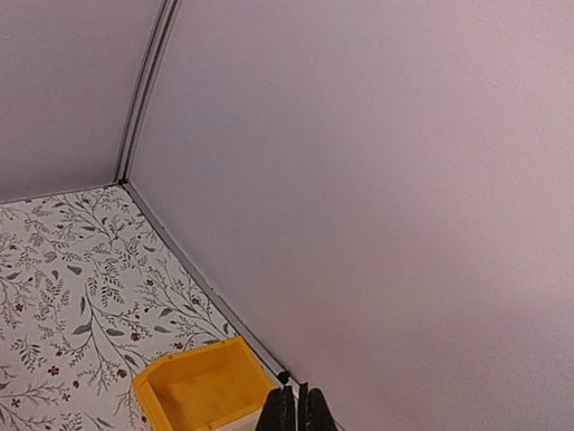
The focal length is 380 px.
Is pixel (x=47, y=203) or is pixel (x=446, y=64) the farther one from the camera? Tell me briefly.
The farther one is pixel (x=47, y=203).
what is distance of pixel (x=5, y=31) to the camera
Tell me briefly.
Pixel (x=5, y=31) sits about 48.9cm away.
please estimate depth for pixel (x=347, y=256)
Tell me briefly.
It's about 53.9cm away.
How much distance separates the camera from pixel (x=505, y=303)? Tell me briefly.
It's roughly 40.3cm from the lens.
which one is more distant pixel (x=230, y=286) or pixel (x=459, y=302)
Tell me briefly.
Probably pixel (x=230, y=286).
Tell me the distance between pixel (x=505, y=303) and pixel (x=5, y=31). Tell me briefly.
That's roughly 88.1cm.
